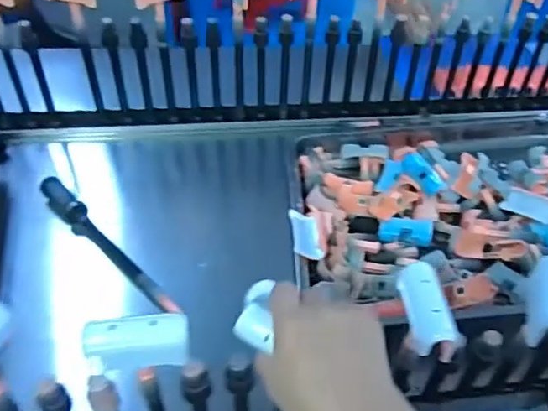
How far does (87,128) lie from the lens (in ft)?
3.303

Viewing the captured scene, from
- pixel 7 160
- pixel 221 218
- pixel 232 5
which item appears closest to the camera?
pixel 232 5

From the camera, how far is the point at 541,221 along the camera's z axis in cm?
76.8

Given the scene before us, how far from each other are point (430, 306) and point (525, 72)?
0.748 meters

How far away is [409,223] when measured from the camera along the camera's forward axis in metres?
0.795

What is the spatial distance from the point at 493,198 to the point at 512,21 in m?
0.331

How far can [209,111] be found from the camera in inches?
39.33

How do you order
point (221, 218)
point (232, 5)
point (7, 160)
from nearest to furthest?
1. point (232, 5)
2. point (7, 160)
3. point (221, 218)

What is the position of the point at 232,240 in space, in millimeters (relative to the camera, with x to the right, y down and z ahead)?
(-77, 69, 1134)

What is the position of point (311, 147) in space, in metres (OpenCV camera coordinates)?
(0.064, -0.093, 0.926)

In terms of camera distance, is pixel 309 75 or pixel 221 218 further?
pixel 221 218

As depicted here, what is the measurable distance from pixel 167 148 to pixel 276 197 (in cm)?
22.4

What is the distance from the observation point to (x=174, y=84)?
96.6cm

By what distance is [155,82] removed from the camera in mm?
961

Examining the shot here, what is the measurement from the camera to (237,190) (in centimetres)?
110.9

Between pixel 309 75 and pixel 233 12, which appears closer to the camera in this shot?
pixel 233 12

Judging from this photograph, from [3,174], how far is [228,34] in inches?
16.70

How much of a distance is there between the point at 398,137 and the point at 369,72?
126mm

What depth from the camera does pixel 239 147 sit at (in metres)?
1.075

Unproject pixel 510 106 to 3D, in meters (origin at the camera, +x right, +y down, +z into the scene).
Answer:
(0.458, -0.190, 1.072)

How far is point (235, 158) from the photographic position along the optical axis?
1.082 m

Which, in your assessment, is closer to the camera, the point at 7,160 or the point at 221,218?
the point at 7,160

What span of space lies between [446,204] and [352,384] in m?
0.518
